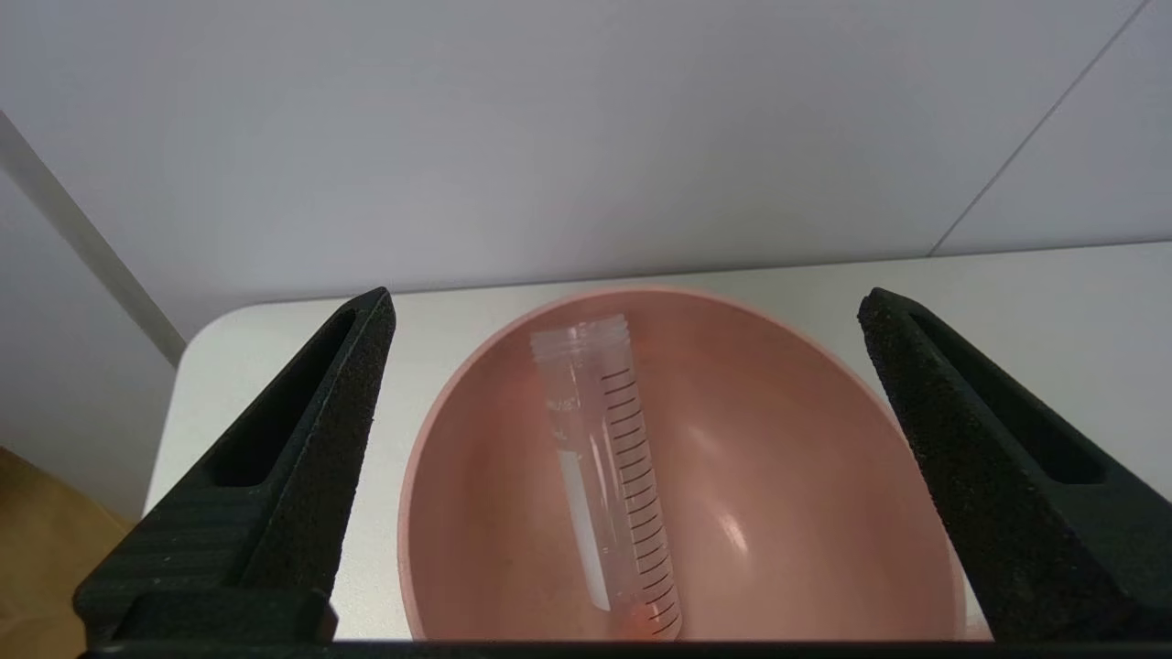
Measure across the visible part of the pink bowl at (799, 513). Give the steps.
True span ≈ 11.0 cm
Edge pixels: (680, 291), (680, 601)
Apparent span = 601 − 291 = 310 px
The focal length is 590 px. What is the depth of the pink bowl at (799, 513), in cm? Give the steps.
Depth = focal length × true span / apparent span = 590 × 11.0 / 310 = 20.9 cm
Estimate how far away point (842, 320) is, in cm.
30.1
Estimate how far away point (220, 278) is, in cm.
25.1
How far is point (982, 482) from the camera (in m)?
0.080
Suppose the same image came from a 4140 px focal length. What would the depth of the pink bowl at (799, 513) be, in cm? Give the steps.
Depth = focal length × true span / apparent span = 4140 × 11.0 / 310 = 146.9 cm
